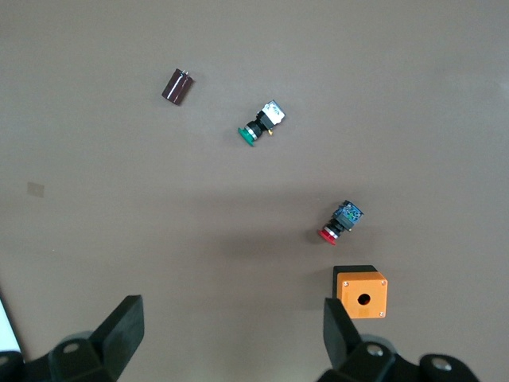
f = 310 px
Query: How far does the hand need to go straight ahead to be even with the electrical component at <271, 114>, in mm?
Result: 358 millimeters ahead.
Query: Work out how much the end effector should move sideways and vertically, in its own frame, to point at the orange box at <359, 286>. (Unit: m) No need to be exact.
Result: To line the gripper up with the orange box at <359, 286> in its own frame, it should move 0.19 meters right and 0.14 meters down.
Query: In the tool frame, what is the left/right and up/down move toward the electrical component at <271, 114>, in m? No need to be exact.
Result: It's 0.04 meters right and 0.15 meters up in the gripper's frame.
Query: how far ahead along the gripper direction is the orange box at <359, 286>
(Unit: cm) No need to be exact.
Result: 34 centimeters ahead.
